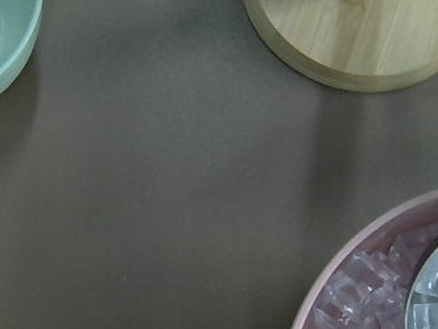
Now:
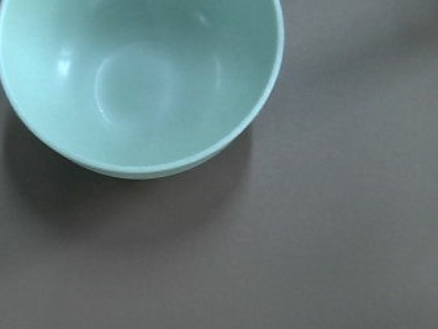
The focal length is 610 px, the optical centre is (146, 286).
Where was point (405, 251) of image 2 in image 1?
[162, 211]
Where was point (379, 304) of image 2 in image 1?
[133, 256]
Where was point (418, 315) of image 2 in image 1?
[167, 268]
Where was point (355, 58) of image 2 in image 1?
[140, 35]
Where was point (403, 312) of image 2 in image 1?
[153, 265]
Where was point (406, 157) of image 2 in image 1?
[174, 128]
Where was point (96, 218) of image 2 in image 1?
out of view
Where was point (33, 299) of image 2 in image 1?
out of view
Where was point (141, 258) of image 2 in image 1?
out of view
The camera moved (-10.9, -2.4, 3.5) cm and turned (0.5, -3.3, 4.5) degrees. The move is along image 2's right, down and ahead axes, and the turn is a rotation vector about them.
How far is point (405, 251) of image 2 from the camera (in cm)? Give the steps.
Match in image 1: (162, 211)
Lens distortion: small
With the camera's turn undone = (162, 211) rotated by (-0.5, 3.3, -4.5) degrees = (191, 214)
Shift in x = 191 - 405 = -214 px
Pixels from centre = 191 - 146 = 45 px
Depth = (focal length · move right - pixels from centre · move ahead) / shift = (610 · (-10.9) - 45 · 3.5) / (-214) = (-6649 - 157.5) / (-214) = -6806.5 / (-214) = 31.8 cm
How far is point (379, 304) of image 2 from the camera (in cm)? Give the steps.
Match in image 1: (133, 256)
Lens distortion: small
With the camera's turn undone = (133, 256) rotated by (-0.5, 3.3, -4.5) degrees = (166, 261)
Shift in x = 166 - 379 = -213 px
Pixels from centre = 166 - 146 = 20 px
Depth = (focal length · move right - pixels from centre · move ahead) / shift = (610 · (-10.9) - 20 · 3.5) / (-213) = (-6649 - 70) / (-213) = -6719 / (-213) = 31.5 cm
